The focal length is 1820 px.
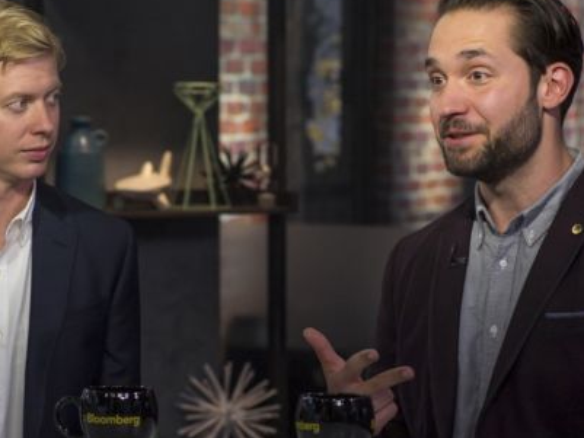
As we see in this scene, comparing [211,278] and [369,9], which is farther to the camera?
[369,9]

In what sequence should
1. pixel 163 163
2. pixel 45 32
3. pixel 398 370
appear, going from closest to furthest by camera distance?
pixel 398 370
pixel 45 32
pixel 163 163

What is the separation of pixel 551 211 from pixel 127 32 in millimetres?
2072

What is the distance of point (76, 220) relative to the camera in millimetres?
2713

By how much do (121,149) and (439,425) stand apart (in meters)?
2.06

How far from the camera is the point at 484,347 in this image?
244cm

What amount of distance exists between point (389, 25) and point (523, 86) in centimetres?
400

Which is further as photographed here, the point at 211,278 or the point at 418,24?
the point at 418,24

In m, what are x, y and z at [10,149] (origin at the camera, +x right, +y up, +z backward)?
(-0.41, 0.10, -2.65)

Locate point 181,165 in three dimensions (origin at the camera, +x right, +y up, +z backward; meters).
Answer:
(-0.27, 0.13, -4.42)

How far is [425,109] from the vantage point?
21.6ft

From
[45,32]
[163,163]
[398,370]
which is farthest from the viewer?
[163,163]

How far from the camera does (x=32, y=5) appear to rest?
4.02m

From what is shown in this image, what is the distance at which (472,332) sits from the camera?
247 centimetres

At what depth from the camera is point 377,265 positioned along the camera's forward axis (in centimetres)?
542

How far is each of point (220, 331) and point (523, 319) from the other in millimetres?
2644

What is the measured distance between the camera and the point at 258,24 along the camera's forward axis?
5724 mm

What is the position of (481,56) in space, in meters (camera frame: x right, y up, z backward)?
(0.25, 0.22, -2.45)

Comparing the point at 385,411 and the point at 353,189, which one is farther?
the point at 353,189

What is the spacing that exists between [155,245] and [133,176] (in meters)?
0.23

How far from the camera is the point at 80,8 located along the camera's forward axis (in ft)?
14.0

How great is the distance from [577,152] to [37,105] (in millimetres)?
787

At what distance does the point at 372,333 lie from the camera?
531 cm
